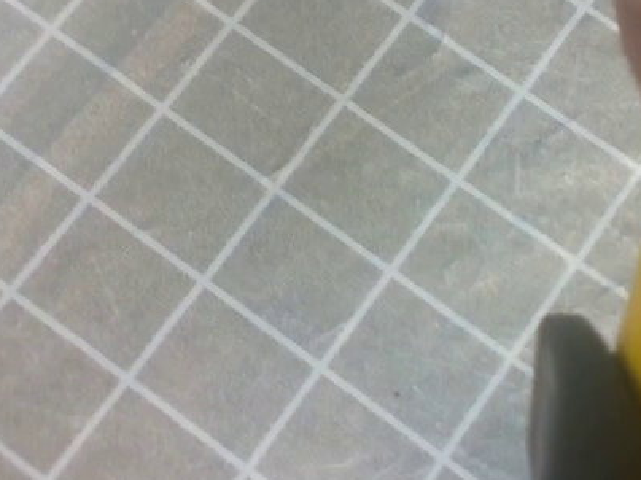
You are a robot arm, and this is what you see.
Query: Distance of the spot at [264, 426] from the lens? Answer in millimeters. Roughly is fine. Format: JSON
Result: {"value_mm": 324}
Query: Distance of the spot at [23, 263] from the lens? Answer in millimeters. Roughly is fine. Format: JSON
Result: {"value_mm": 339}
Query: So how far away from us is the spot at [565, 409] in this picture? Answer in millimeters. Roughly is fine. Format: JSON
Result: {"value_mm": 91}
